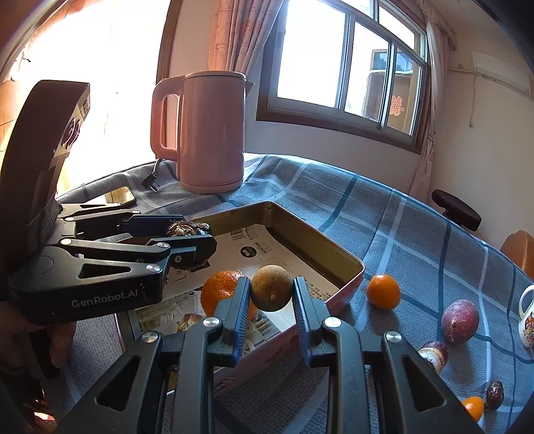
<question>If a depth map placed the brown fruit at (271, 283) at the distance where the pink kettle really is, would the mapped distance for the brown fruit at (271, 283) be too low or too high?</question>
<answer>too high</answer>
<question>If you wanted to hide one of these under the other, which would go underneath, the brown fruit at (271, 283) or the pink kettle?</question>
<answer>the brown fruit</answer>
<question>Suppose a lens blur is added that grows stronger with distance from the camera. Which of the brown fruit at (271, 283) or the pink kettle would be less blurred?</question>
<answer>the brown fruit</answer>
